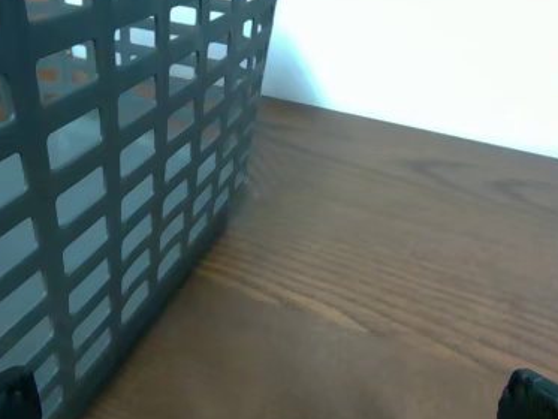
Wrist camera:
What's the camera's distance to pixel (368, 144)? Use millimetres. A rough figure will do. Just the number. 560
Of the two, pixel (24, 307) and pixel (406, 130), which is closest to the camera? pixel (24, 307)
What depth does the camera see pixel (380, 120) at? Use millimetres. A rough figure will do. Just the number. 619
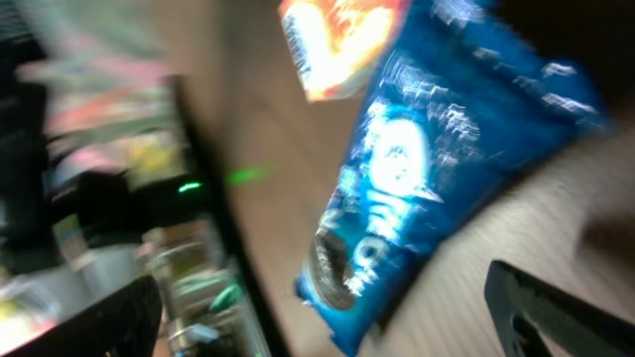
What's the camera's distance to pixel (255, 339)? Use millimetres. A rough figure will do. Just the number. 350
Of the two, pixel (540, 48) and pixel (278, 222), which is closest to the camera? pixel (540, 48)
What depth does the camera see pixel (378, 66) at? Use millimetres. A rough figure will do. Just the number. 111
